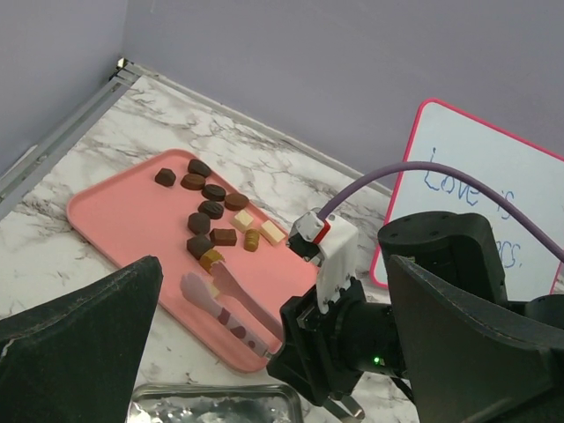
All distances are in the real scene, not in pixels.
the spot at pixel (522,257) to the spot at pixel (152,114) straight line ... 28 inches
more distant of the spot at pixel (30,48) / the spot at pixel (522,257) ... the spot at pixel (522,257)
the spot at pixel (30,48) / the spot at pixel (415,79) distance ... 23 inches
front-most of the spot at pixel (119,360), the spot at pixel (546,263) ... the spot at pixel (119,360)
